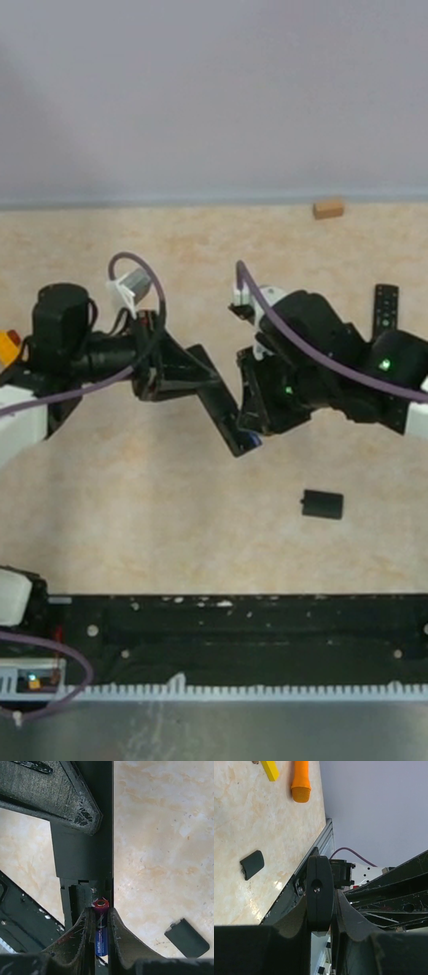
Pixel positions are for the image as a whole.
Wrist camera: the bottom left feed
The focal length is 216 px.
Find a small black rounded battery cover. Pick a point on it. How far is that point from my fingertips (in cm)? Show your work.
Where the fingertips would meet: at (101, 911), depth ≈ 14.9 cm
Small black rounded battery cover: at (187, 937), depth ≈ 31.2 cm
Ahead = object depth − fingertip depth = 31.2 − 14.9 = 16.3 cm
Right of the fingertips ≈ 12.1 cm
Down from the fingertips ≈ 6.1 cm
Straight-line distance = √(ahead² + right² + down²) = √(16.3² + 12.1² + 6.1²) = 21.2 cm
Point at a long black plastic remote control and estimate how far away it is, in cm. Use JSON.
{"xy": [80, 855], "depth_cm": 13.2}
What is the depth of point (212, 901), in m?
0.297
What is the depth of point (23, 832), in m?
0.378
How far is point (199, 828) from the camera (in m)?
0.286
